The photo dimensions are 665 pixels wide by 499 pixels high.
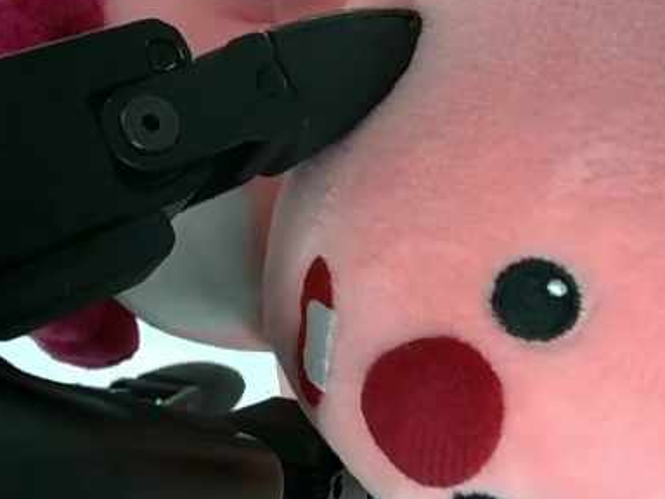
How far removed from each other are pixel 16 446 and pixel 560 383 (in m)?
0.063

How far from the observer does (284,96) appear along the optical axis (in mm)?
84

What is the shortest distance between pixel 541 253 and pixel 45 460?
0.061 m

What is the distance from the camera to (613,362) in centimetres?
8.5

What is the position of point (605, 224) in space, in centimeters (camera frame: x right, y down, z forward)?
(3.2, -0.3, 8.3)

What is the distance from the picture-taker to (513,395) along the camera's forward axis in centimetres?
8.9

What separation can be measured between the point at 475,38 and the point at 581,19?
0.042ft

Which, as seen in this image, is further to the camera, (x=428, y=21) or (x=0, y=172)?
(x=428, y=21)

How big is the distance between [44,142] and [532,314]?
0.200ft

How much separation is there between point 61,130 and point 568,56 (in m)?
0.059

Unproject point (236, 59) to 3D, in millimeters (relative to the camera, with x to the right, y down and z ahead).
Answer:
(-12, -22, 82)

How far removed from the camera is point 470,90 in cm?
8.9

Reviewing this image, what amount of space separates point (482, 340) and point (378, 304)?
0.015 metres

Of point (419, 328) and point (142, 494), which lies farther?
point (419, 328)

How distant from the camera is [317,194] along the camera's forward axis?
0.100 meters

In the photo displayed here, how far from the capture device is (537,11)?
87 mm

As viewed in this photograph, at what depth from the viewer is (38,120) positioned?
7.0 cm

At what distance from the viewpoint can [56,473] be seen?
0.200ft

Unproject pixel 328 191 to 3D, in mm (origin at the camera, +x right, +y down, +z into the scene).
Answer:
(-1, -8, 98)

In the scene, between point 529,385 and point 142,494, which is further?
point 529,385

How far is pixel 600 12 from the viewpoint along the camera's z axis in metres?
0.084
